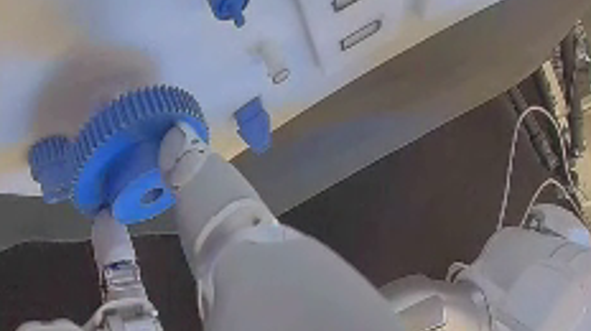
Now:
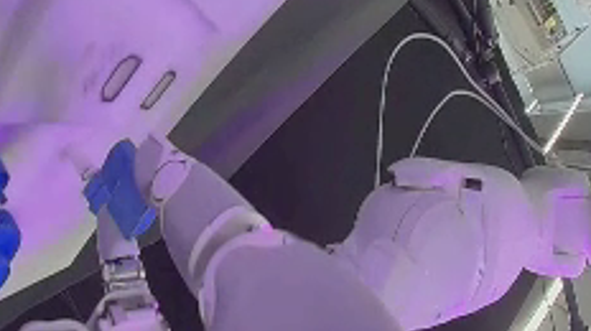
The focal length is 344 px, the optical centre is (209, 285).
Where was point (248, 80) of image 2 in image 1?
[386, 92]
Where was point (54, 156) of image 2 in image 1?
[246, 47]
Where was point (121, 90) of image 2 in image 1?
[340, 11]
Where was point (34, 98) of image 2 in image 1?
out of view
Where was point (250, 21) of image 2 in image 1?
[427, 26]
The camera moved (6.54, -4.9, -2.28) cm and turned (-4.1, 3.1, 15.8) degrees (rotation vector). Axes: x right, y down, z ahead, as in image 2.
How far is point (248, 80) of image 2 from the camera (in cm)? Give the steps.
In image 1: (386, 92)
Lens distortion: too large to triangulate
Depth by eye ≈ 29.2 cm
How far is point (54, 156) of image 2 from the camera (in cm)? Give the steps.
In image 1: (246, 47)
Lens distortion: too large to triangulate
Depth by eye ≈ 16.9 cm
